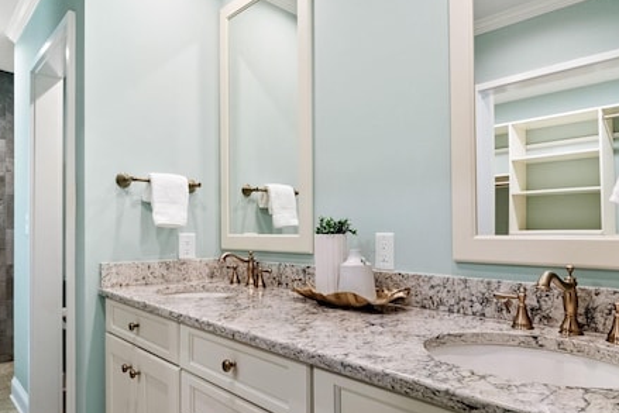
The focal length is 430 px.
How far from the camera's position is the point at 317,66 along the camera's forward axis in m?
1.75

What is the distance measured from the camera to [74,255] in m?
1.91

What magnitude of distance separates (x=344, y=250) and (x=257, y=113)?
36.9 inches

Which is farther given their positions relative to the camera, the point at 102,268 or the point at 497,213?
the point at 102,268

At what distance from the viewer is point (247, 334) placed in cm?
102

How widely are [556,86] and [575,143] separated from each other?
164 millimetres

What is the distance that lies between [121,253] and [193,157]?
1.89ft

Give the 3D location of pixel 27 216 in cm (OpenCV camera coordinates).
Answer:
(-173, 7, 276)

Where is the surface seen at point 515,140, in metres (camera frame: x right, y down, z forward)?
(0.57, -0.18, 1.16)

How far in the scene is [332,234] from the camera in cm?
145

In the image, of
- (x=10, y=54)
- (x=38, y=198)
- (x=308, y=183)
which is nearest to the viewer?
(x=308, y=183)

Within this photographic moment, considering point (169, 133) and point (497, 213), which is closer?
point (497, 213)

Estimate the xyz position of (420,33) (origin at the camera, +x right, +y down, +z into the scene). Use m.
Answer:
(0.36, -0.55, 1.37)

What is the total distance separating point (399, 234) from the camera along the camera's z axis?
139 cm

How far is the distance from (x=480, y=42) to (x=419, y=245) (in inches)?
24.3

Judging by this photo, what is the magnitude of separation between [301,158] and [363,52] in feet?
1.57

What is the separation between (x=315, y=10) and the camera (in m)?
1.78

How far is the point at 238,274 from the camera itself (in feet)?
6.76

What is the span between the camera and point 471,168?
3.93 ft

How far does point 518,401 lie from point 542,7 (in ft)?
3.43

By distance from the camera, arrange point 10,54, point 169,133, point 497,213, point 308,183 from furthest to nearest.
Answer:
point 10,54 → point 169,133 → point 308,183 → point 497,213

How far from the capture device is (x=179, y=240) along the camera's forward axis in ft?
6.90

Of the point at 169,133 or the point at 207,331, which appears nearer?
the point at 207,331
